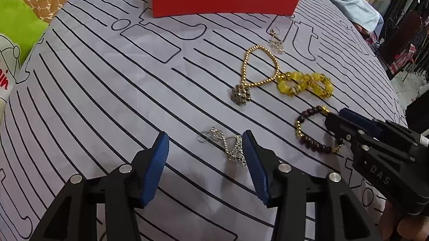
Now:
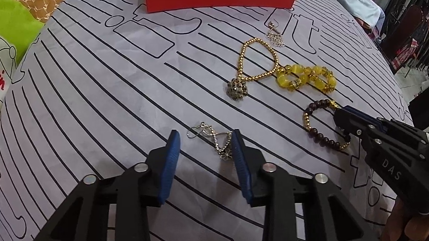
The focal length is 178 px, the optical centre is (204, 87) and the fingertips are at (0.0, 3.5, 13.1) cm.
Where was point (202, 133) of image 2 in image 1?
[212, 137]
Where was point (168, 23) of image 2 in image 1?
[174, 29]
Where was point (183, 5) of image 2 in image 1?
[188, 10]
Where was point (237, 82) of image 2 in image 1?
[241, 88]
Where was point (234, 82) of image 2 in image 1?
[238, 87]
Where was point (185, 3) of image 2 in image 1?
[190, 9]
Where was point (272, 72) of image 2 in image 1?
[273, 79]
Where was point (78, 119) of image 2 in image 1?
[88, 122]
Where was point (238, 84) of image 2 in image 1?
[241, 90]
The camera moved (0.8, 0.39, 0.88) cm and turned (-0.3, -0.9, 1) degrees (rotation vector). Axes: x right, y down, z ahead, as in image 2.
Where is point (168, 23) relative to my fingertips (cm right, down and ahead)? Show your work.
In image 1: (174, 29)
Lens distortion: small
Without the rotation = (174, 29) rotated by (0.3, 0.9, -1) degrees = (176, 29)
Parallax in x = 176 - 168 = 8 px, too small to triangulate
Estimated depth ≈ 19.5 cm
Right of the camera ≈ -4.2 cm
Down from the camera ≈ -7.5 cm
Offset = (right, down, depth) - fingertips = (-4.2, -7.5, 19.5) - (0.0, 3.5, 13.1) = (-4.2, -11.0, 6.4) cm
Between the fingers? no
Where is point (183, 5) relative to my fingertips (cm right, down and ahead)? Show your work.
In image 1: (188, 10)
Lens distortion: small
Without the rotation = (188, 10) rotated by (0.3, 0.9, -1) degrees = (189, 9)
Parallax in x = 189 - 183 = 6 px, too small to triangulate
Estimated depth ≈ 20.7 cm
Right of the camera ≈ -2.7 cm
Down from the camera ≈ -10.5 cm
Offset = (right, down, depth) - fingertips = (-2.7, -10.5, 20.7) - (0.0, 3.5, 13.1) = (-2.7, -14.0, 7.6) cm
Between the fingers? no
